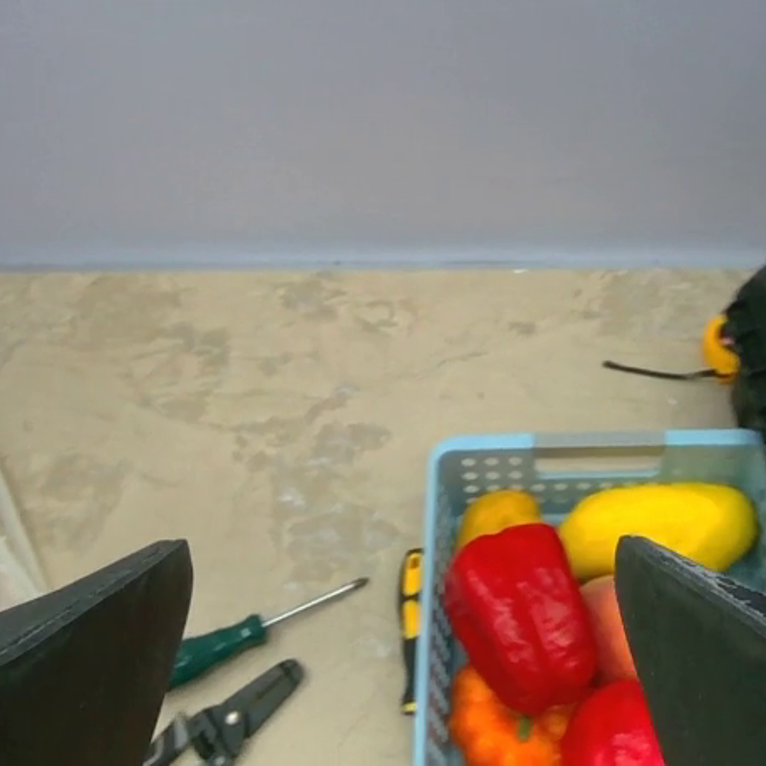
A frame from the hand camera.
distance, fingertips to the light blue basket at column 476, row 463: 0.323 metres.
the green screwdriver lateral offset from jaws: 0.119 metres to the left.
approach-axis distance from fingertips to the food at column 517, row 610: 0.102 metres.
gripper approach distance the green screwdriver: 0.143 metres.
